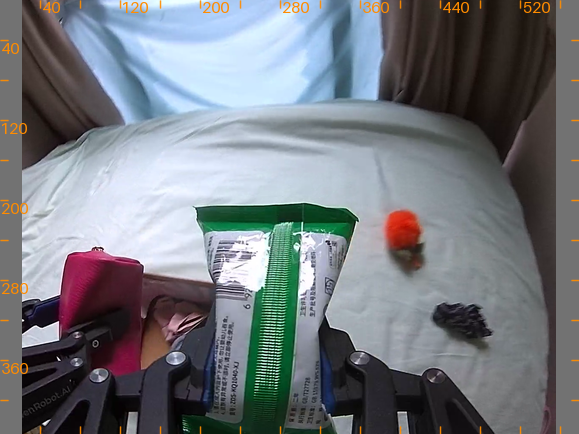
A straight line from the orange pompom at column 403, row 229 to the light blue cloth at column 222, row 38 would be 841 millimetres long.
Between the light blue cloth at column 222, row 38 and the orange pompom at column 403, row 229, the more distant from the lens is the light blue cloth.
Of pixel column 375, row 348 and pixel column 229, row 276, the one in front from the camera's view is pixel column 229, row 276.
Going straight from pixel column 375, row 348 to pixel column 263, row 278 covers 337 millimetres.
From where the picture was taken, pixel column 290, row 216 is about 109 millimetres away.
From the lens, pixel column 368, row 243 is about 460 millimetres away.
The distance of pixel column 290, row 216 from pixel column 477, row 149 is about 714 millimetres.
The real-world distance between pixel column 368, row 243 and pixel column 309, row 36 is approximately 717 millimetres.
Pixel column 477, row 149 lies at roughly 558 millimetres from the camera.
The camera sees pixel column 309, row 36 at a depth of 729 millimetres.
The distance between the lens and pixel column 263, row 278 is 98 millimetres.
